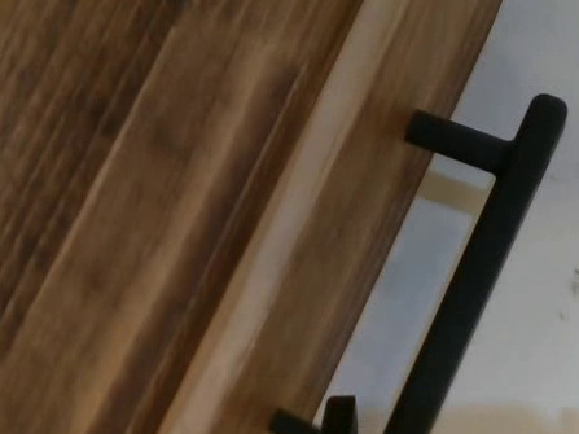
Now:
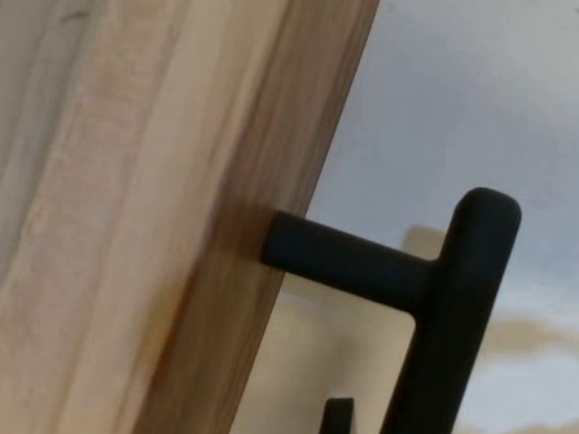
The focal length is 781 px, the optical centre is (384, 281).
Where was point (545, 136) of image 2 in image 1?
out of view
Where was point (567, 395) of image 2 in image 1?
out of view
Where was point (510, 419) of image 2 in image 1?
out of view
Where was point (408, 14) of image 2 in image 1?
out of view
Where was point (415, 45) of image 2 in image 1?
out of view
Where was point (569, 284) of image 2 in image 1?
out of view
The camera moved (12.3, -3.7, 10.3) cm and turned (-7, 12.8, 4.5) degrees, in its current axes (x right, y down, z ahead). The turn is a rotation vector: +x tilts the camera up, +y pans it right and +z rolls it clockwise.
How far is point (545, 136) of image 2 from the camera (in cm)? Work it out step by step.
In image 1: out of view, so can't triangulate
Estimated depth ≈ 25.3 cm
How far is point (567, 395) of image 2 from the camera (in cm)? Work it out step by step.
In image 1: out of view, so can't triangulate
Estimated depth ≈ 24.6 cm
